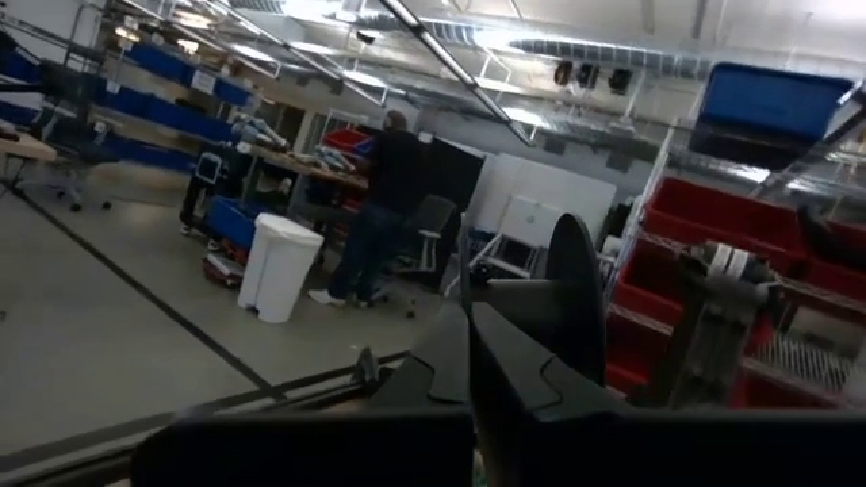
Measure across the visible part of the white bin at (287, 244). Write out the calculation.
Actual span ≈ 35.9 cm
Edges: (249, 258), (304, 282)
Span in pixels = √((304 - 249)² + (282 - 258)²) = 60 px
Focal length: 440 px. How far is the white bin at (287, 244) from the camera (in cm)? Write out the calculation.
Distance from the camera = focal length × actual span / span in pixels = 440 × 35.9 / 60 = 263.3 cm
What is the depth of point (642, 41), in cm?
344.6
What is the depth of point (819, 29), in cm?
289.3
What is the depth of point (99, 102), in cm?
361.5
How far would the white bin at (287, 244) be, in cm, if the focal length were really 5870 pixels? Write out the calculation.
Distance from the camera = focal length × actual span / span in pixels = 5870 × 35.9 / 60 = 3512.2 cm
